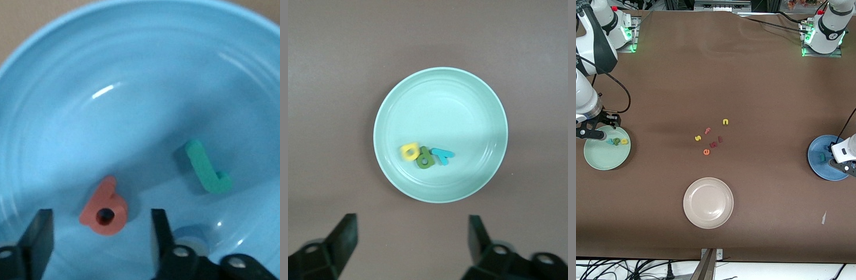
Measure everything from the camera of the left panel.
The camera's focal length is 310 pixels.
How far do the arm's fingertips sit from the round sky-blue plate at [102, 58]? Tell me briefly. 0.088 meters from the fingertips.
